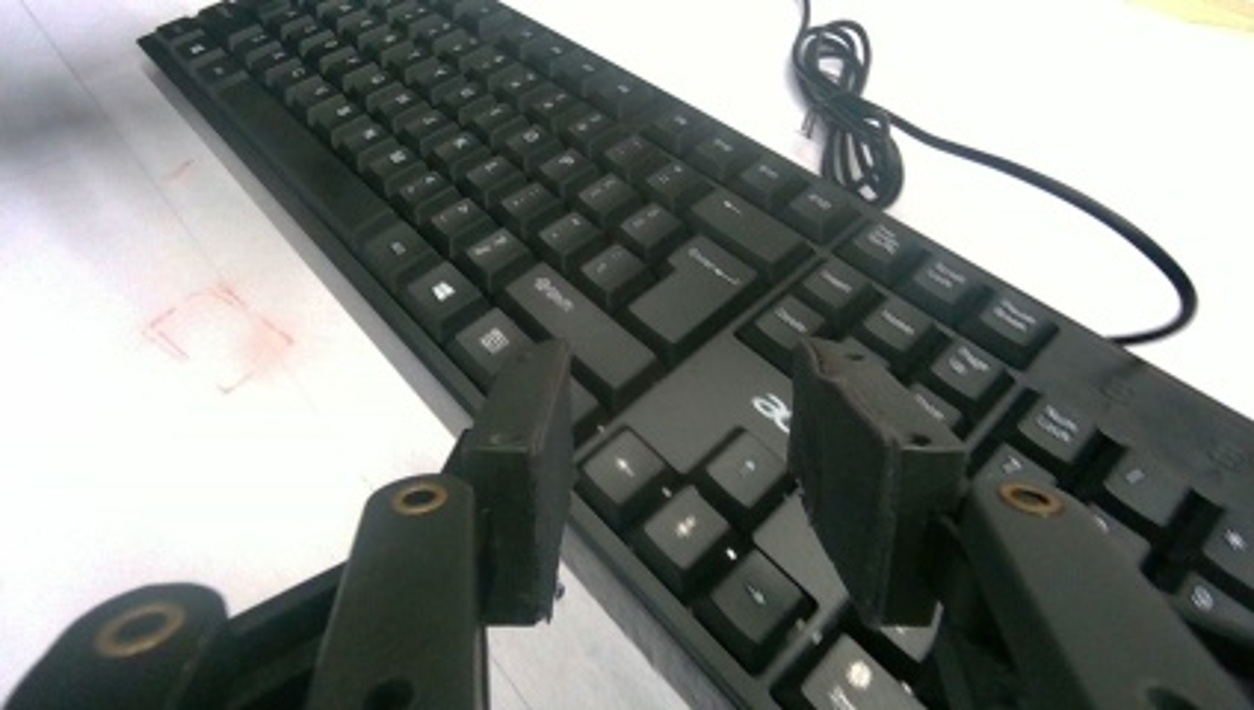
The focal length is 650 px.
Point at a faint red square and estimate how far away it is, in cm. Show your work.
Position in the image: (211, 332)
Edge pixels: (192, 369), (244, 304)
Apparent size = √((244 - 192)² + (369 - 304)²) = 83 px
True size ≈ 2.5 cm
Depth = focal length × true size / apparent size = 650 × 2.5 / 83 = 19.6 cm
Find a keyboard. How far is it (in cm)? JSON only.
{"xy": [533, 205], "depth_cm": 19.1}
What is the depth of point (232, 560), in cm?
15.0
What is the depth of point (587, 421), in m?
0.15
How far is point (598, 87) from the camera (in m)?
0.23
